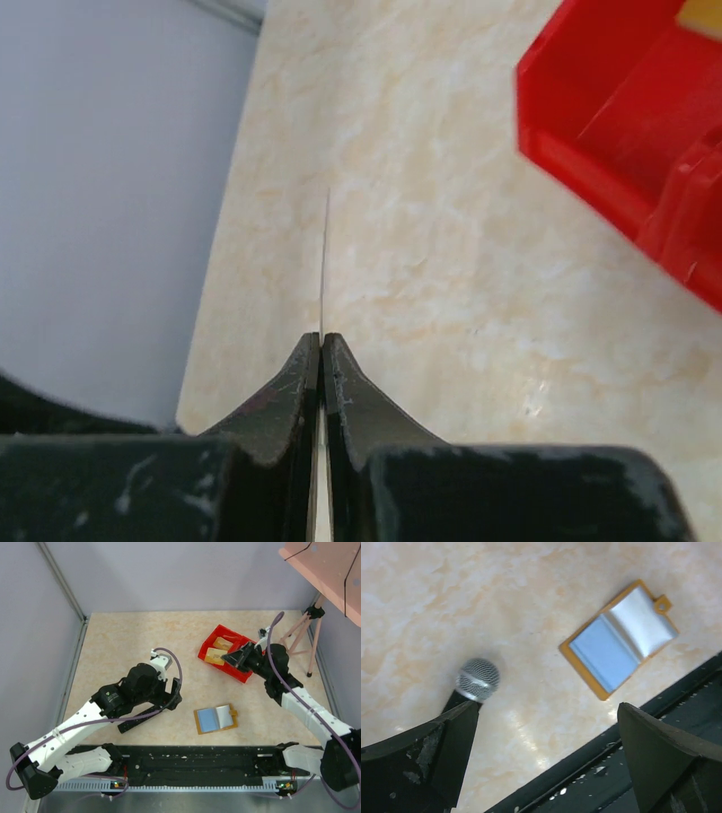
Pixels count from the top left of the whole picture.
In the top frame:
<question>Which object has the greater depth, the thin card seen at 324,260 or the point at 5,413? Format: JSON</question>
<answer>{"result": "thin card seen at 324,260"}</answer>
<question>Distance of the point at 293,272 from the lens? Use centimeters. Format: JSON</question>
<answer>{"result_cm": 57.6}</answer>
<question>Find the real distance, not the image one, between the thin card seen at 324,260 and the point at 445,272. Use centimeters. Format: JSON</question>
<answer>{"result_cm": 17.3}</answer>
